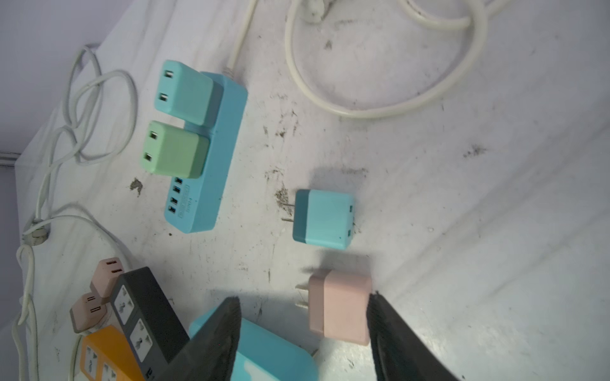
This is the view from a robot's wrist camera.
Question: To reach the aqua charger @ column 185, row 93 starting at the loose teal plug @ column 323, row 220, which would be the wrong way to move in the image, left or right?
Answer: right

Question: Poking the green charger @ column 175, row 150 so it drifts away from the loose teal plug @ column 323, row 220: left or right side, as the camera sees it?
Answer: right

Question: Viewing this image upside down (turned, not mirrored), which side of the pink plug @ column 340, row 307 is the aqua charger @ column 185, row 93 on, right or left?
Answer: right

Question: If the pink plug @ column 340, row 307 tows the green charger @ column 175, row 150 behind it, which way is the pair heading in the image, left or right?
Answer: right

